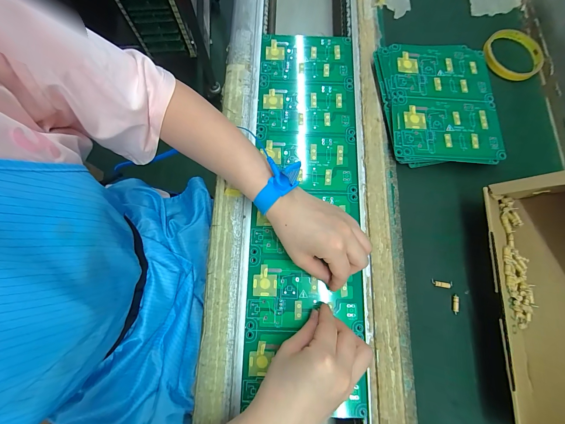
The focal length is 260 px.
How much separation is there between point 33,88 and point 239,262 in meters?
0.236

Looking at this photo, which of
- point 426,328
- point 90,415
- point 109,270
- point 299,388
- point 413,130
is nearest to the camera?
point 299,388

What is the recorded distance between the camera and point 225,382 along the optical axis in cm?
28.3

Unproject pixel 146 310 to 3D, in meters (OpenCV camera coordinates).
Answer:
(-0.196, 0.142, 0.383)

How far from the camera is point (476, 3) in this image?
422 millimetres

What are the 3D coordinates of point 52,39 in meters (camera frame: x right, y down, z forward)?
(-0.177, -0.133, 0.204)

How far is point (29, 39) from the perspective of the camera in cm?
19.1

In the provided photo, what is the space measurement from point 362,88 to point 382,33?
0.104 m

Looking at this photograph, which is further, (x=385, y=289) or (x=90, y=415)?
(x=90, y=415)

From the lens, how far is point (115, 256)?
0.902 feet

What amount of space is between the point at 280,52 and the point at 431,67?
21.6 cm

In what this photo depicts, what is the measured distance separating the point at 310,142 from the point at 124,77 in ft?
0.735

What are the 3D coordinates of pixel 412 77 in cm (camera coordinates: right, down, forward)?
(17.4, -18.0, 35.4)

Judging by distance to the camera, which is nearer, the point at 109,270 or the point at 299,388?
the point at 299,388

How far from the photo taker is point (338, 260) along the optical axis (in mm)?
263

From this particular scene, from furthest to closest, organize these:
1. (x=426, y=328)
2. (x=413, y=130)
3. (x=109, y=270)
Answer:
(x=413, y=130) → (x=426, y=328) → (x=109, y=270)

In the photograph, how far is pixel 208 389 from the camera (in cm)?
28.1

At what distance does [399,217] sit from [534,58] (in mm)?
334

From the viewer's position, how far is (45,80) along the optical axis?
0.201m

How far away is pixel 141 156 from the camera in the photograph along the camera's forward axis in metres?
0.328

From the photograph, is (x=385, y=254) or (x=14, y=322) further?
(x=385, y=254)

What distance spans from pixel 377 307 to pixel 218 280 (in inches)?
7.36

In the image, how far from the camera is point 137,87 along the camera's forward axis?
0.277m
